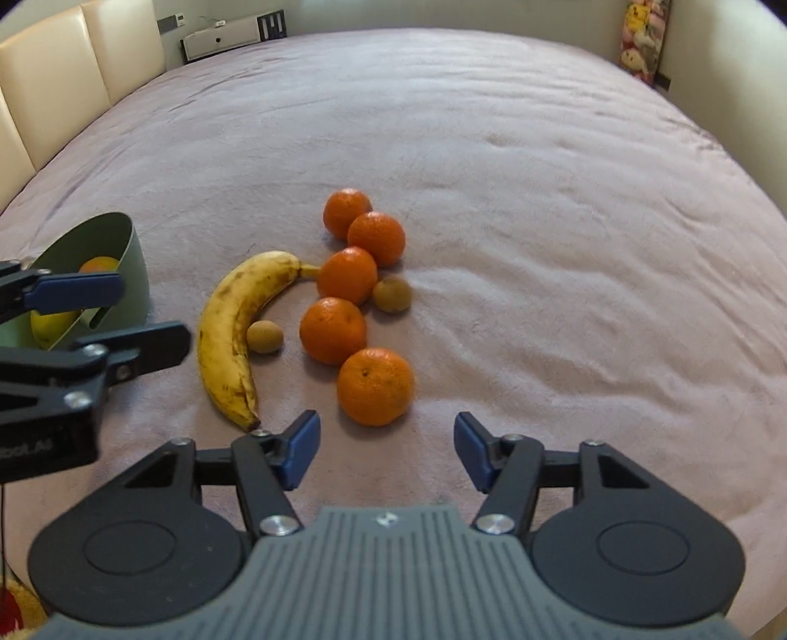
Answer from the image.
(1) Suppose the robot wants the banana to leave its view as fast as possible. Should it rotate the camera right or left?
Solution: Right.
(2) Discarding the one that sits higher in the picture, which of the small fruit at (375, 383) or the banana is kept?
Solution: The small fruit.
